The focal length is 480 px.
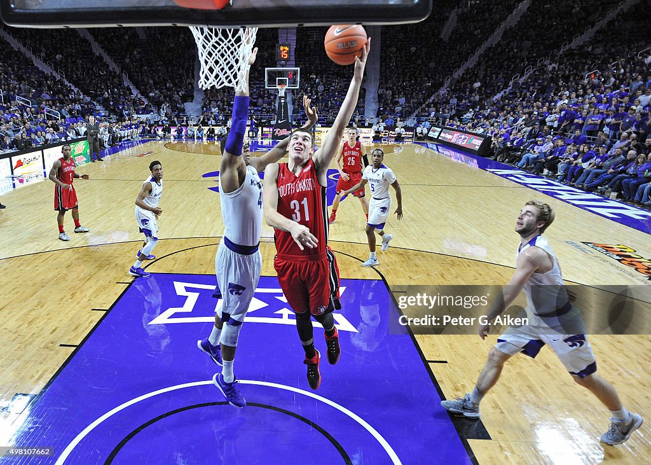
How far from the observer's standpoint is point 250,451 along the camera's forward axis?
12.0 feet

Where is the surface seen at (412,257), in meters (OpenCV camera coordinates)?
(1.50, 0.43, 8.18)

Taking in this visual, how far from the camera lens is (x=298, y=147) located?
12.2 ft

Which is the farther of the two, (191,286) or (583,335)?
(191,286)

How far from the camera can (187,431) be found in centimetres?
384

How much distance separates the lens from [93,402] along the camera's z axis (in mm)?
4156

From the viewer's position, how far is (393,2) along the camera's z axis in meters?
3.82

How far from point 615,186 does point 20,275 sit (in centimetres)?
1398

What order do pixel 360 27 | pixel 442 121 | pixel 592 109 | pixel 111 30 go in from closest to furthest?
pixel 360 27 → pixel 592 109 → pixel 442 121 → pixel 111 30

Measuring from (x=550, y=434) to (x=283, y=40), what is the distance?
39032 millimetres

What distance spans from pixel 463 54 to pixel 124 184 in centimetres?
3063

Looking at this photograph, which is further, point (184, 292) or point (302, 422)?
point (184, 292)

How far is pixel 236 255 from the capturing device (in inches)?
156

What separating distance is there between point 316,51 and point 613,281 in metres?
34.7

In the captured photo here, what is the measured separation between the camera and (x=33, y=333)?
17.4ft

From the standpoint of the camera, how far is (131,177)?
15219mm

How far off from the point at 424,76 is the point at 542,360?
34399 mm

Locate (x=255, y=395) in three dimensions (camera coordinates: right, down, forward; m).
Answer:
(-0.64, 1.48, 4.31)

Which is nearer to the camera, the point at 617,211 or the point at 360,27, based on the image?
the point at 360,27

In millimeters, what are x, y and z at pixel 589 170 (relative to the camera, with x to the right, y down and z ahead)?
(7995, -1886, 14391)

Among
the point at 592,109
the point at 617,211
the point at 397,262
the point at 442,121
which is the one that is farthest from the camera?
the point at 442,121

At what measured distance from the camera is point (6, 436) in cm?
373

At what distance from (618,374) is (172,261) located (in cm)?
620
